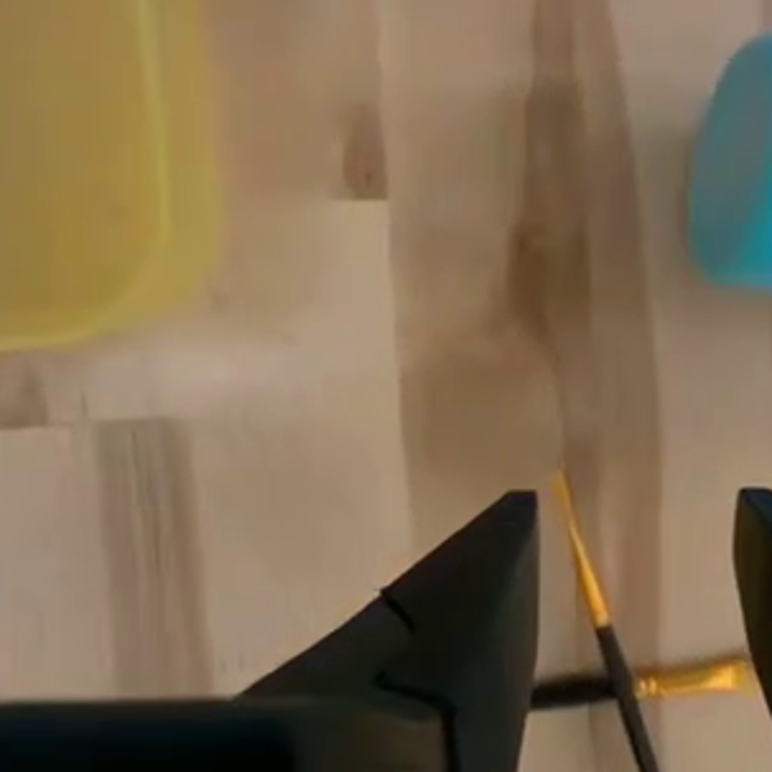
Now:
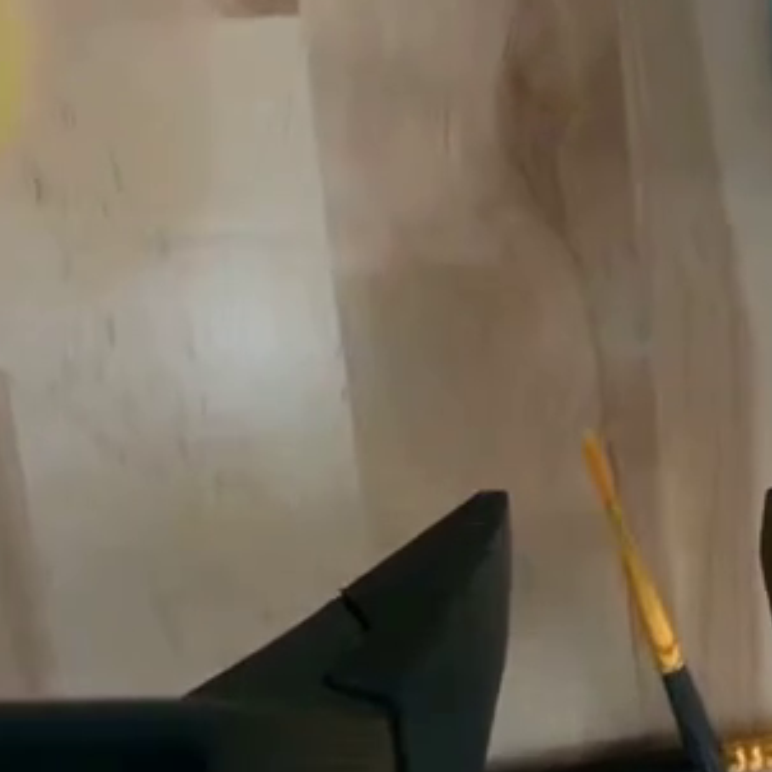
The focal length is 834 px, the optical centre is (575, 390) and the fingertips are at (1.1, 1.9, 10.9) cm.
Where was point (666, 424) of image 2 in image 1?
[606, 464]
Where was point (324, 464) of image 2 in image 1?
[386, 482]
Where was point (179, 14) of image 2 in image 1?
[311, 194]
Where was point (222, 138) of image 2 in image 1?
[332, 275]
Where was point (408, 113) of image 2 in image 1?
[449, 263]
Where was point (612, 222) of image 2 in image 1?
[577, 337]
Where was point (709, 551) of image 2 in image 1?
[630, 548]
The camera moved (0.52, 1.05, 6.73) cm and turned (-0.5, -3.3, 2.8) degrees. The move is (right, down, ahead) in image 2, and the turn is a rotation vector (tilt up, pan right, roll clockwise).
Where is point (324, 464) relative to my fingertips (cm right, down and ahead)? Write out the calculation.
Match in image 1: (386, 482)
Lens distortion: small
Corrected for the turn = (386, 482) rotated by (0.5, 3.3, -2.8) degrees = (441, 482)
Parallax in x = 441 - 324 = 117 px
Pixels from centre = 441 - 575 = -134 px
Depth = (focal length × move right - pixels from centre × move ahead) / parallax = (834 × 0.52 - (-134) × 6.73) / 117 = (433.68 - (-901.82)) / 117 = 1335.5 / 117 = 11.4 cm
Right of the camera = (x - centre x) × depth / focal length = (324 - 575) × 11.4 / 834 = -3.4 cm
Down from the camera = (y - centre y) × depth / focal length = (464 - 390) × 11.4 / 834 = 1.0 cm
From the fingertips = (right, down, depth) - fingertips = (-3.4, 1.0, 11.4) - (1.1, 1.9, 10.9) = (-4.5, -0.9, 0.5) cm
Between the fingers? maybe
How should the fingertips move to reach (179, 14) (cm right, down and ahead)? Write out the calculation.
Match in image 1: (311, 194)
Lens distortion: small
Corrected for the turn = (311, 194) rotated by (0.5, 3.3, -2.8) degrees = (353, 201)
Parallax in y = 201 - 14 = 187 px
Pixels from centre = 201 - 390 = -189 px
Depth = (focal length × move down - pixels from centre × move ahead) / parallax = (834 × 1.05 - (-189) × 6.73) / 187 = (875.7 - (-1271.97)) / 187 = 2147.67 / 187 = 11.5 cm
Right of the camera = (x - centre x) × depth / focal length = (179 - 575) × 11.5 / 834 = -5.5 cm
Down from the camera = (y - centre y) × depth / focal length = (14 - 390) × 11.5 / 834 = -5.2 cm
From the fingertips = (right, down, depth) - fingertips = (-5.5, -5.2, 11.5) - (1.1, 1.9, 10.9) = (-6.6, -7.1, 0.6) cm
Between the fingers? no
